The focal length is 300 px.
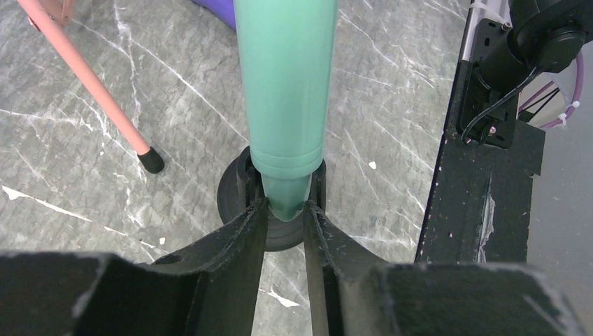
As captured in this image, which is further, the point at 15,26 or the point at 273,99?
the point at 15,26

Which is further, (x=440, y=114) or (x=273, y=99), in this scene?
(x=440, y=114)

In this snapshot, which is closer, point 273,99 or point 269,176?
point 273,99

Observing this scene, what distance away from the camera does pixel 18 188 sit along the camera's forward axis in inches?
12.20

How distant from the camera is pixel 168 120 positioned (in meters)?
0.350

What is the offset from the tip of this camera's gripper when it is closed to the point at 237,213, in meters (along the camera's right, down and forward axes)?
(-0.054, 0.027, 0.162)

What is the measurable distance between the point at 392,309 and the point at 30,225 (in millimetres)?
387

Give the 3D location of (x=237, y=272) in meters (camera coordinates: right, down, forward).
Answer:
(-0.017, 0.029, 0.086)

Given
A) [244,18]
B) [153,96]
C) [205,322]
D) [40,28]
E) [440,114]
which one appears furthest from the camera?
[440,114]

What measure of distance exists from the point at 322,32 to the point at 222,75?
0.301 meters

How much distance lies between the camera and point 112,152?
1.088 feet

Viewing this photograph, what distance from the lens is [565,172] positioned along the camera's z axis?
37.0cm

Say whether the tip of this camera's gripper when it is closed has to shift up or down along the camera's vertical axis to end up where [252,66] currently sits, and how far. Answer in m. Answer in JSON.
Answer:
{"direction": "up", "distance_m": 0.054}

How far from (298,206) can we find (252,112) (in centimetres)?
6.0

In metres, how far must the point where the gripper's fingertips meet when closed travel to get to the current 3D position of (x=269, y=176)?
0.017

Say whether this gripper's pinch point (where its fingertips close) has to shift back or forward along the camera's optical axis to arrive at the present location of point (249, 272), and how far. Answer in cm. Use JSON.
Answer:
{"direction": "back", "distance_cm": 4.0}

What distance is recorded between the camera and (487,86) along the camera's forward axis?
1.262 ft

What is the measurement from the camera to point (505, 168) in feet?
1.195

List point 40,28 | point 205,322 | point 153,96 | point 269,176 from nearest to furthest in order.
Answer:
point 205,322, point 269,176, point 40,28, point 153,96

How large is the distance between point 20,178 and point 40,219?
0.052 metres

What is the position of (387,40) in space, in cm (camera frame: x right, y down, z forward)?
(12.8, -18.1, 42.0)

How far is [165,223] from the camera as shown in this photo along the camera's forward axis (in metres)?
0.312

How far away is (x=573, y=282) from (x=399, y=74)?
0.308m

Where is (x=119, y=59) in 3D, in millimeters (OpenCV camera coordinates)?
(-218, -136, 371)

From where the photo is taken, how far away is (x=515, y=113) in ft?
1.266

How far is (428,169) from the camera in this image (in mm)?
360

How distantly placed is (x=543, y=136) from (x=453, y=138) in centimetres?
12.3
